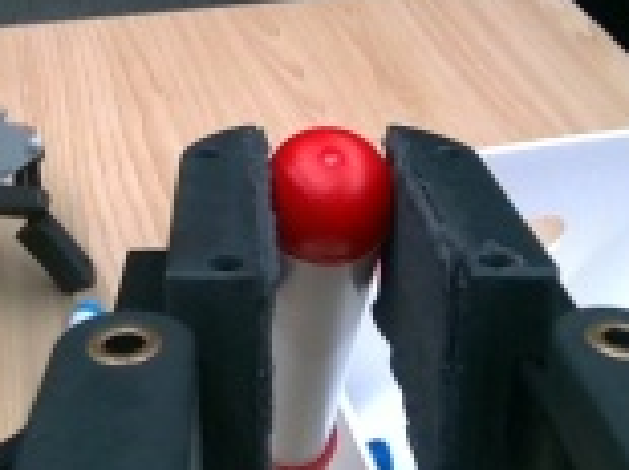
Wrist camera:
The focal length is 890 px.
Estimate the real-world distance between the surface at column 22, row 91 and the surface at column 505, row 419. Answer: 48.6 centimetres
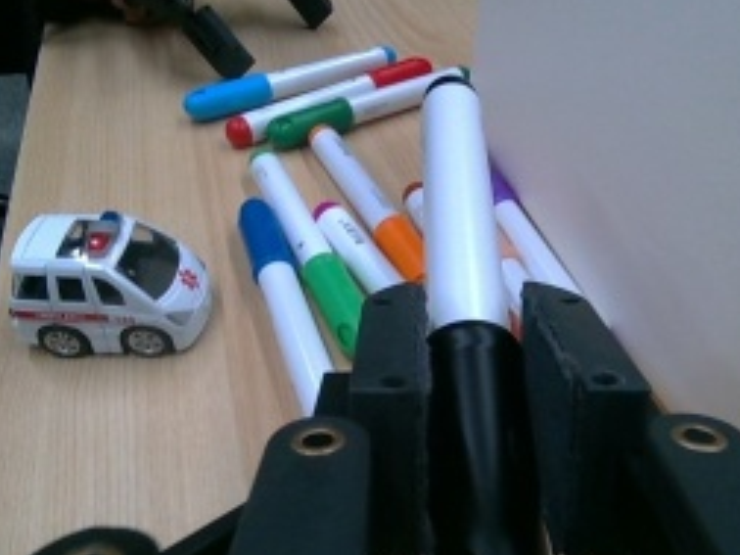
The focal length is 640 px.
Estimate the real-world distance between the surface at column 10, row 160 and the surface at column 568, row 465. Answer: 158.6 centimetres
